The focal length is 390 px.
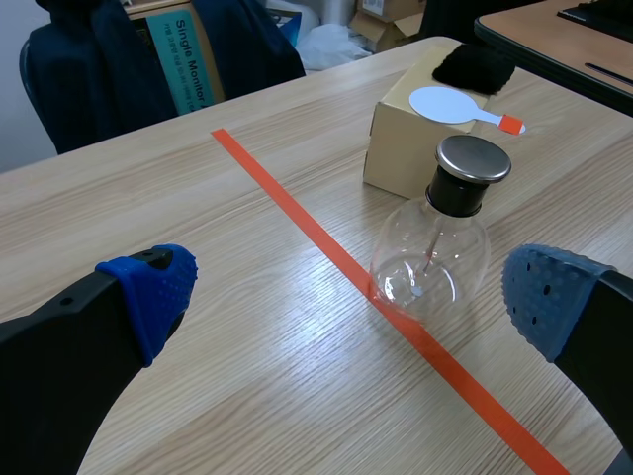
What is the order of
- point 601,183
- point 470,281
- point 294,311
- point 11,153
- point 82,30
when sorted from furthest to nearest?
point 11,153 → point 82,30 → point 601,183 → point 294,311 → point 470,281

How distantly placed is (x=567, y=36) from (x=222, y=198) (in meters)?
0.77

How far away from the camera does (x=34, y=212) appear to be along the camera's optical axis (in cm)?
40.8

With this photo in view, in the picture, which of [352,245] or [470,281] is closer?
[470,281]

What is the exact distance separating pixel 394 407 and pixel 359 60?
0.57 meters

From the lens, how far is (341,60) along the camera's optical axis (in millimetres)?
1966

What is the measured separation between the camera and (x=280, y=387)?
30.0cm

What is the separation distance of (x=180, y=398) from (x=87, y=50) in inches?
19.24

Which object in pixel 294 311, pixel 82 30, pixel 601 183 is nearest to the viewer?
pixel 294 311

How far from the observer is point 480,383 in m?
0.31

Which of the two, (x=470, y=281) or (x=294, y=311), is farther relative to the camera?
(x=294, y=311)

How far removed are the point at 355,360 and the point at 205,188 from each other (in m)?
0.26

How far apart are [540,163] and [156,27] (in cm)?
55.4

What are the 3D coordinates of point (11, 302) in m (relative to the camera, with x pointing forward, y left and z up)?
(0.339, 0.272, -0.049)

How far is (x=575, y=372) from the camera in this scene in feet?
0.29

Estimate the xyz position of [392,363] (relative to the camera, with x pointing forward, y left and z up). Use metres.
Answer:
(0.315, -0.058, -0.095)

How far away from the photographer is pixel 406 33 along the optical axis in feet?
6.60

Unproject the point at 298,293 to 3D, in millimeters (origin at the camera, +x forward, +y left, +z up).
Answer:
(355, 20, -43)

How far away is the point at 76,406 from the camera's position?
71 mm

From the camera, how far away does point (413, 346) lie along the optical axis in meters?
0.32

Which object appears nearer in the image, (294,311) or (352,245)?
(294,311)

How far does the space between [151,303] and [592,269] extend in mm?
97

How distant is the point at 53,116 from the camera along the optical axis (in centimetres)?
54.2
